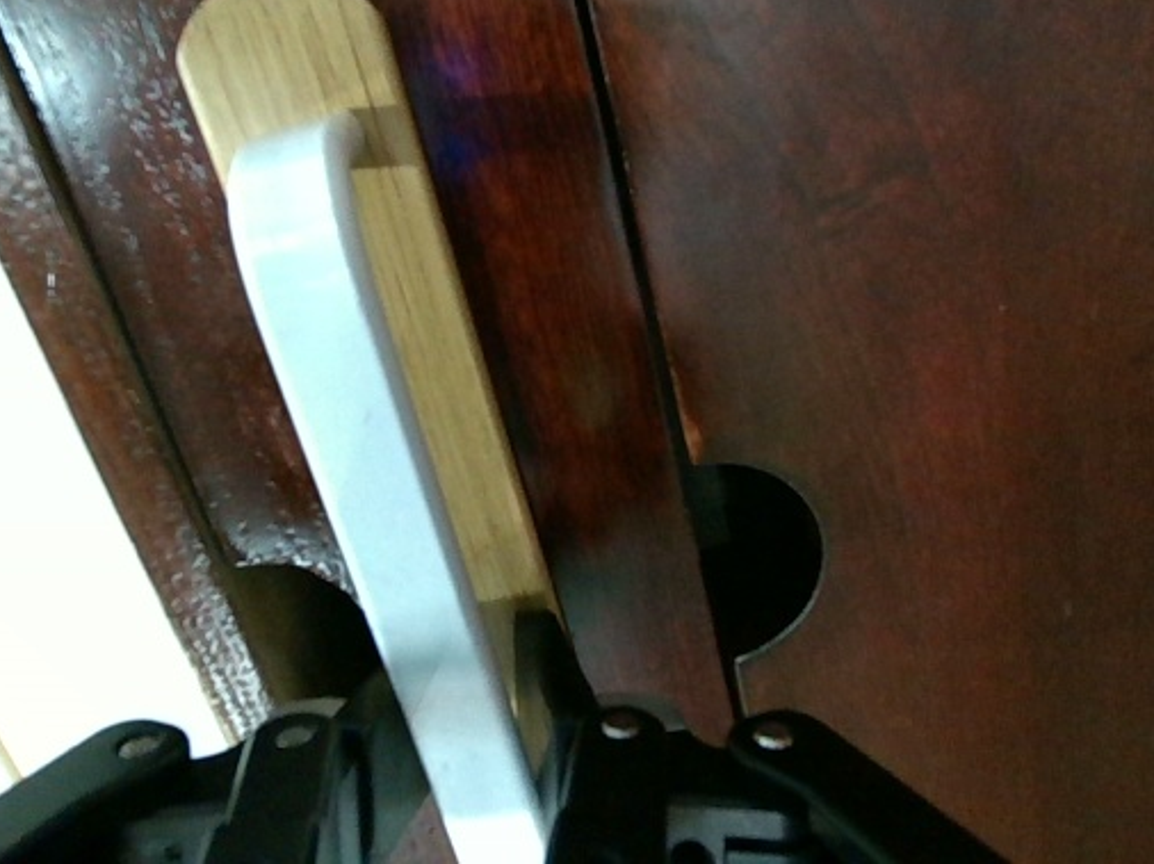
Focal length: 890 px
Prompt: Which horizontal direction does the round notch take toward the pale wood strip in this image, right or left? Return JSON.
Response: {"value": "left"}

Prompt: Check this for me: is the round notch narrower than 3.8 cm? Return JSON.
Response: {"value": true}

